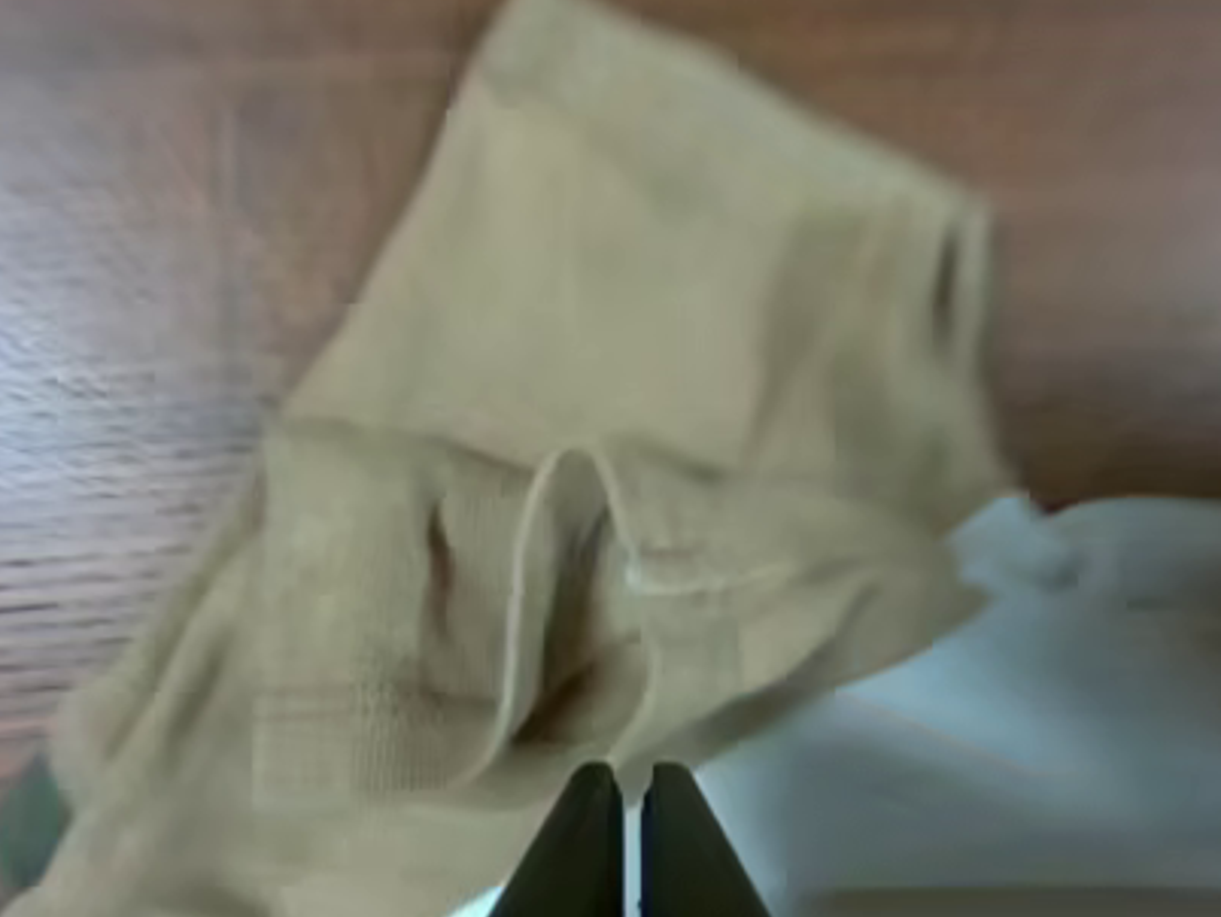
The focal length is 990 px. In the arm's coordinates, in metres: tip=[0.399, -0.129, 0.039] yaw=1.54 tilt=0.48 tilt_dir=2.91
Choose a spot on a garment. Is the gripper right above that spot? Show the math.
Garment: pixel (630, 456)
Where the gripper would land: (603, 702)
Offset right in the image ≈ 0.003 m
Offset up in the image ≈ 0.035 m
Image right, in the arm's axes = (cos(yaw), sin(yaw)) = (cos(1.54), sin(1.54)) = (0.031, 1.000)
Image up, in the arm's axes = (-sin(yaw), cos(yaw)) = (-1.000, 0.031)
Move = offset right · image right + offset up · image up = 0.003 · (0.031, 1.000) + 0.035 · (-1.000, 0.031) = (-0.035, 0.004) m
Goal = tip + move = (0.399, -0.129) + (-0.035, 0.004) = (0.364, -0.125) m
Length of the move = √((-0.035)² + 0.004²) = 0.035 m
Lined up (within 0.02 m)? 0.035 ≥ 0.02, so no
